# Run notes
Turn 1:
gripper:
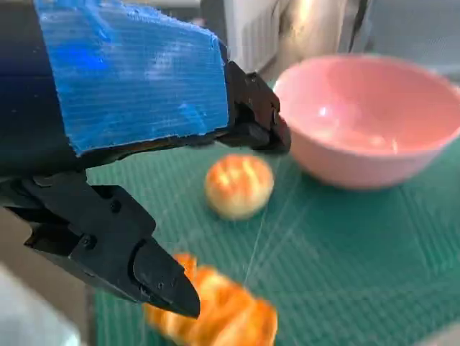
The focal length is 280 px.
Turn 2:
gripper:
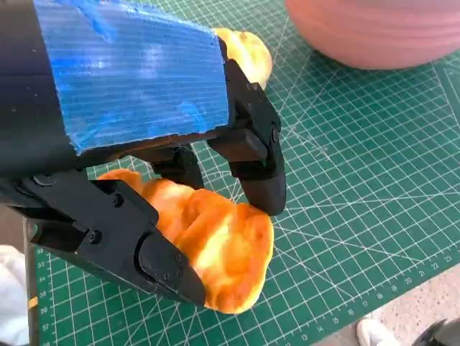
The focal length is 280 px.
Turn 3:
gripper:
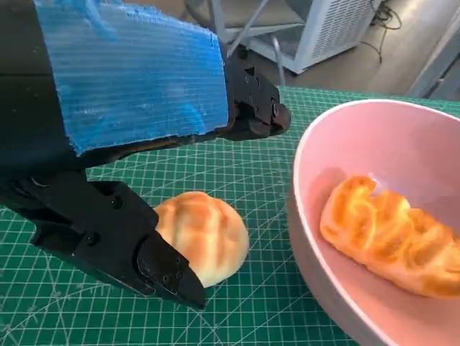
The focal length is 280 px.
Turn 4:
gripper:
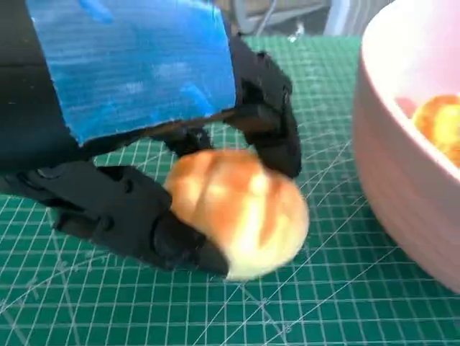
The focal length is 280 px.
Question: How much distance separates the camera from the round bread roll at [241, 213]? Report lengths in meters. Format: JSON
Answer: {"answer_m": 0.126}

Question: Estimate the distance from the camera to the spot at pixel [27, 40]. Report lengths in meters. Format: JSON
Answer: {"answer_m": 0.048}

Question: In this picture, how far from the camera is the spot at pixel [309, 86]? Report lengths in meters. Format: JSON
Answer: {"answer_m": 0.268}

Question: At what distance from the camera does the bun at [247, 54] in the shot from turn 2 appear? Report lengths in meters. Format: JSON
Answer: {"answer_m": 0.216}

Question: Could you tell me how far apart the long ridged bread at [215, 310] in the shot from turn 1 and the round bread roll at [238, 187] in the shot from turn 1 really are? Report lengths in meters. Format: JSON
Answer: {"answer_m": 0.127}

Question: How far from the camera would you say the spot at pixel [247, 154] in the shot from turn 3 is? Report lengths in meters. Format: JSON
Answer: {"answer_m": 0.303}

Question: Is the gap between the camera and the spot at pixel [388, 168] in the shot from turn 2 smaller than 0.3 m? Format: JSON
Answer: {"answer": true}

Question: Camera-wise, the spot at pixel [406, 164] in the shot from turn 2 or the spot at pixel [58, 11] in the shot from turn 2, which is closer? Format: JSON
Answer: {"answer": "spot at pixel [58, 11] in the shot from turn 2"}

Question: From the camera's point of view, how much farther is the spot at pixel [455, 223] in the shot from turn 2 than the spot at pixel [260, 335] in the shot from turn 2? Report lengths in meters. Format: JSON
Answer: {"answer_m": 0.024}

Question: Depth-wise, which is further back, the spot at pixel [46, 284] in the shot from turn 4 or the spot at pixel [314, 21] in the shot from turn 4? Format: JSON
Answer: {"answer": "spot at pixel [314, 21] in the shot from turn 4"}

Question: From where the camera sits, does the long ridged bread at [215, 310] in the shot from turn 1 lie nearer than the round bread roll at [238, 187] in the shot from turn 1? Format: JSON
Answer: {"answer": true}

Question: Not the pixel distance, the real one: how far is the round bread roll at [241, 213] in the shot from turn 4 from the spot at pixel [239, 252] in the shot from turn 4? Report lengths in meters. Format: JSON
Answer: {"answer_m": 0.017}

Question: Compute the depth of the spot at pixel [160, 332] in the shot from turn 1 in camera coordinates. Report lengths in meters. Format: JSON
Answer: {"answer_m": 0.239}

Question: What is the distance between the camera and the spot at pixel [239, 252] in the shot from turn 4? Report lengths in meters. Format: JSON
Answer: {"answer_m": 0.124}

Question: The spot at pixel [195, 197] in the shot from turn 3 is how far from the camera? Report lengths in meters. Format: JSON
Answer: {"answer_m": 0.213}

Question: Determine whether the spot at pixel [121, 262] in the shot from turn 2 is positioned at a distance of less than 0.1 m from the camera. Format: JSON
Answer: {"answer": true}

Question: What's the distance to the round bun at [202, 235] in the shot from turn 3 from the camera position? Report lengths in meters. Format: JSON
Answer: {"answer_m": 0.192}

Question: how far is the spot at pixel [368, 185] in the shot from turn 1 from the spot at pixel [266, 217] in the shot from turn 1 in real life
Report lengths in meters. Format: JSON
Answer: {"answer_m": 0.111}

